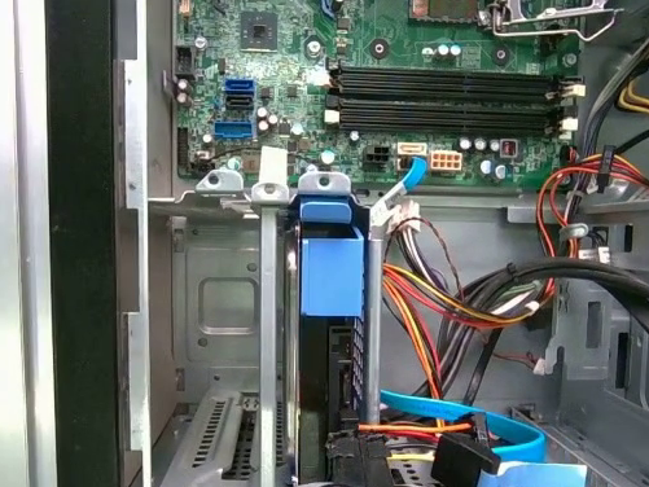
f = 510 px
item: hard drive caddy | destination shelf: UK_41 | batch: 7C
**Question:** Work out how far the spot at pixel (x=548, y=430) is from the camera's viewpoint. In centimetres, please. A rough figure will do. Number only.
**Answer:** 32

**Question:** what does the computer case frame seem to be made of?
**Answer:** grey metal

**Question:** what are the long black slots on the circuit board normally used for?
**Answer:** holding memory sticks

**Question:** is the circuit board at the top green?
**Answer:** yes, it's green

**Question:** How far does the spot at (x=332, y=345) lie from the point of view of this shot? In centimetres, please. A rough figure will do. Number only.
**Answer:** 18

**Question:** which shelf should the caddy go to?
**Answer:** UK_41

